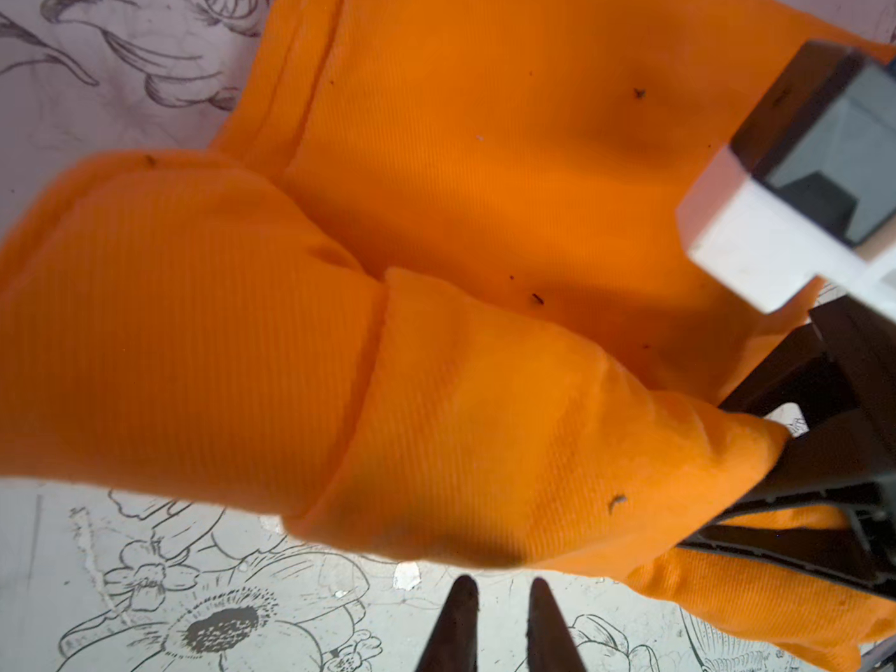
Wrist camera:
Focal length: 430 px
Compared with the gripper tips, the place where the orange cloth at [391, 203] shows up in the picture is higher.
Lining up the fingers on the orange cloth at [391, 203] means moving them 4 centimetres left and 7 centimetres up.
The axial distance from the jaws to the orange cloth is 9 centimetres.
